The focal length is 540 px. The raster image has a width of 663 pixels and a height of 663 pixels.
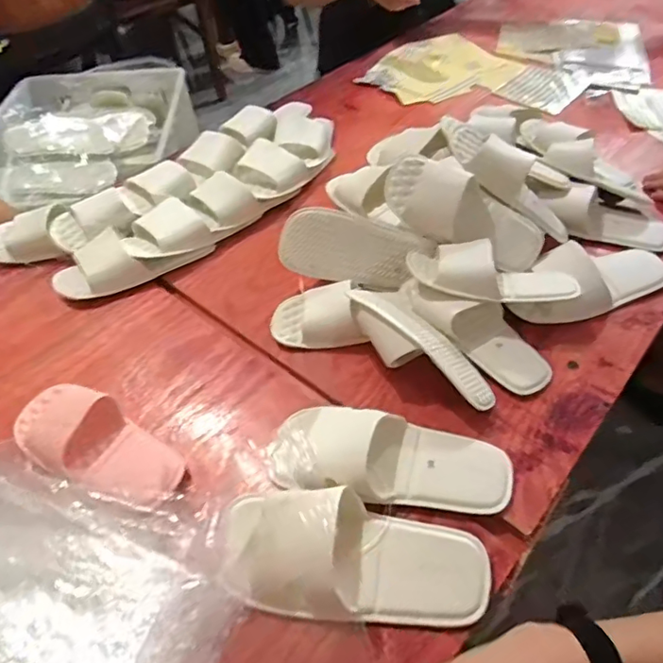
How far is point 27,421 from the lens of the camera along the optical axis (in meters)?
0.675

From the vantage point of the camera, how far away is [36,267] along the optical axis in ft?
2.841

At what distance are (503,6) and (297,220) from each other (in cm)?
116.9

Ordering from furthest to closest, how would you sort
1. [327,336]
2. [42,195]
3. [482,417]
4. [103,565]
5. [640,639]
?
[42,195] > [327,336] > [482,417] > [103,565] > [640,639]

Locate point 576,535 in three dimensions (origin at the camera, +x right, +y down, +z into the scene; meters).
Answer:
(0.494, 0.412, 1.026)

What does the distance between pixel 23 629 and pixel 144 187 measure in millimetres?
611

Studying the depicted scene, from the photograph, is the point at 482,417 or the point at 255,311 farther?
the point at 255,311

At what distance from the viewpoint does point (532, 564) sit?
1.024 metres

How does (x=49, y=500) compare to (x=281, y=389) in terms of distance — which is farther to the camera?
(x=281, y=389)

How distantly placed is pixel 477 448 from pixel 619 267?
1.212 ft

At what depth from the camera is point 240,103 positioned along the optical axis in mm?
2058

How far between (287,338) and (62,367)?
0.292 meters

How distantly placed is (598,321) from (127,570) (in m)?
0.647

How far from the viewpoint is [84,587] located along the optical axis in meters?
0.547

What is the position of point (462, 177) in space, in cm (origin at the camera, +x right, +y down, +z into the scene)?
(17.7, -20.7, 71.2)

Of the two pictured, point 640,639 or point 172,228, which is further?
point 172,228

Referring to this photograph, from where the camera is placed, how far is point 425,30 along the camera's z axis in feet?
4.585

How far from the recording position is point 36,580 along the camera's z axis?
1.828ft

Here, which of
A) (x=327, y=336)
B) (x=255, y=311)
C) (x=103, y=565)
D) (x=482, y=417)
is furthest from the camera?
(x=255, y=311)

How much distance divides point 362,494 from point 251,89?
200.2cm

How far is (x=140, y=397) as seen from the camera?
2.344 feet

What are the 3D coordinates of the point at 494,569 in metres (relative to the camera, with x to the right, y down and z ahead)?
(0.166, 0.242, 0.524)

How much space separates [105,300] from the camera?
0.813 metres
